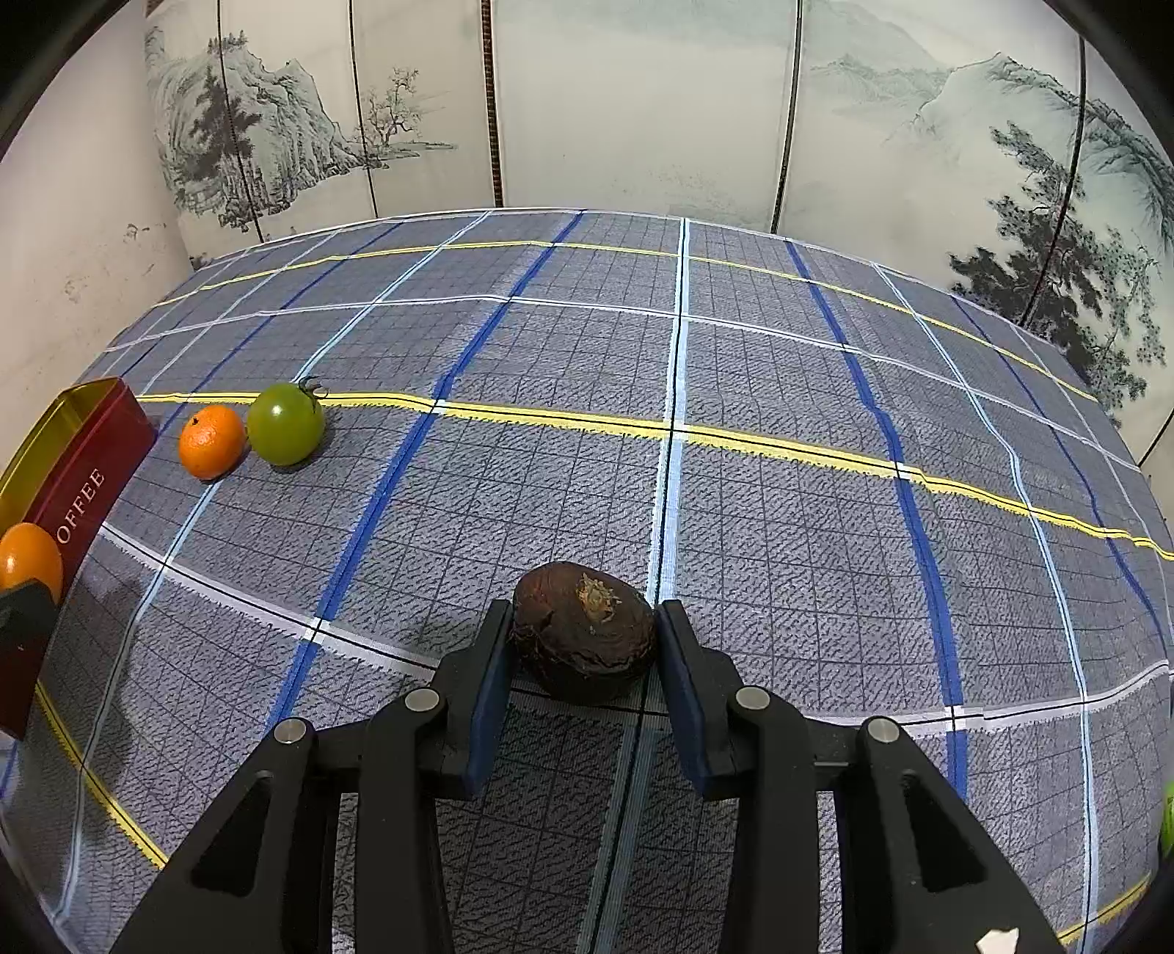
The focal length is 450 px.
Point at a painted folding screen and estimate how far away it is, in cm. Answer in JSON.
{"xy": [623, 111], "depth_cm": 52.7}
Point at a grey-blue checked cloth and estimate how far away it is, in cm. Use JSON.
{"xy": [732, 439], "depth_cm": 17.6}
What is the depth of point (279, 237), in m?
0.989
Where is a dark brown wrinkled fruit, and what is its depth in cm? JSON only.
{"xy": [583, 632], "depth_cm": 10.1}
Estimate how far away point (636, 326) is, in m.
0.234
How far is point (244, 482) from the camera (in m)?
0.165
